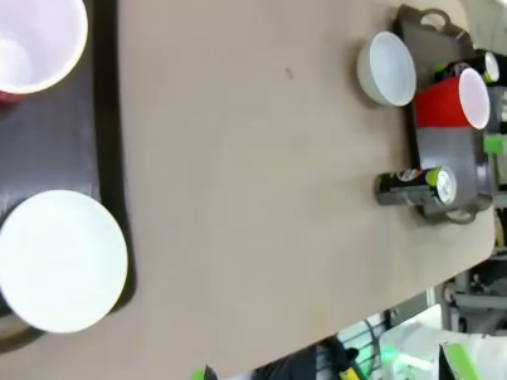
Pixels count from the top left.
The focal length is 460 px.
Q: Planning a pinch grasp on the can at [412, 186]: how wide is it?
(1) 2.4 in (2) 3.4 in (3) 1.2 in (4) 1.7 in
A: 1
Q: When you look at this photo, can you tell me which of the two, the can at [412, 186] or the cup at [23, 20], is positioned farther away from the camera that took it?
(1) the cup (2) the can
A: 2
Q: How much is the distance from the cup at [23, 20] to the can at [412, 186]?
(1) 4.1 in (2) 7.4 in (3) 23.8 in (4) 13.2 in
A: 3
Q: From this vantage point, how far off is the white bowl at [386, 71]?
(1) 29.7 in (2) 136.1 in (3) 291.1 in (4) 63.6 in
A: 1
